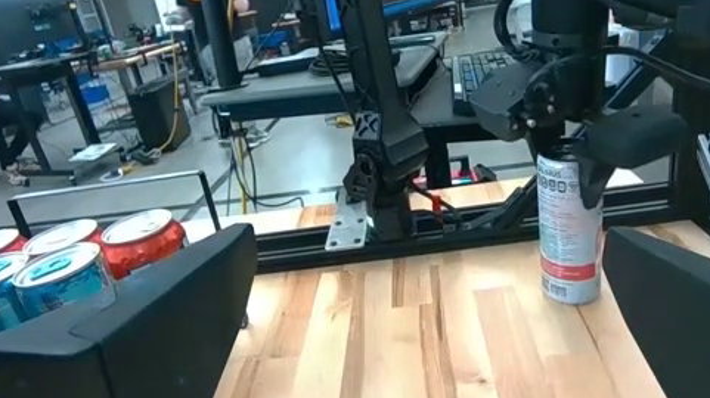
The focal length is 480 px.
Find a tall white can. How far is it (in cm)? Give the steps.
Position in the image: (569, 223)
Opposite edges: (539, 223), (601, 223)
Span in pixels = 601 - 539 = 62 px
Real span: about 5.5 cm
Depth = focal length * real span / span in pixels = 480 * 5.5 / 62 = 42.6 cm
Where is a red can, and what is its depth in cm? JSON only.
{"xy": [2, 241], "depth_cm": 39.7}
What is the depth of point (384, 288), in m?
0.541
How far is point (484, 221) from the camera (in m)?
0.587
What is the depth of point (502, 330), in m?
0.451
